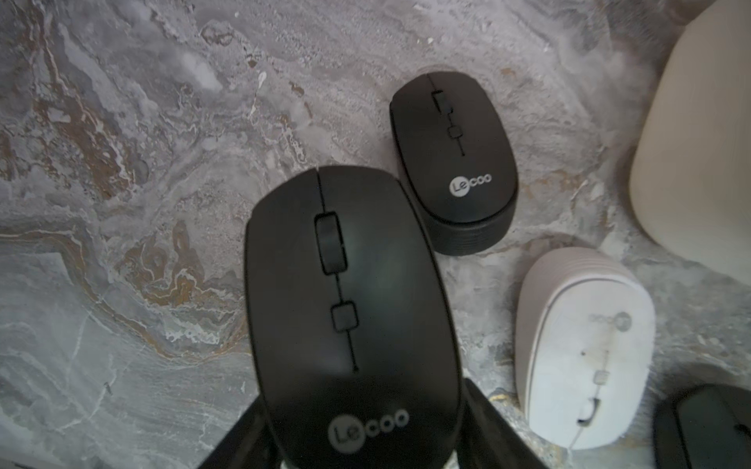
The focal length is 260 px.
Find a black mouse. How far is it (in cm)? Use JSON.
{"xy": [457, 165], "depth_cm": 12.7}
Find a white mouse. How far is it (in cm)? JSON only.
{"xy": [585, 313], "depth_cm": 11.9}
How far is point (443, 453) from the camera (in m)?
0.062
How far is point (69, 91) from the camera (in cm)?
16.4
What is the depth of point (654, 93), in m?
0.156
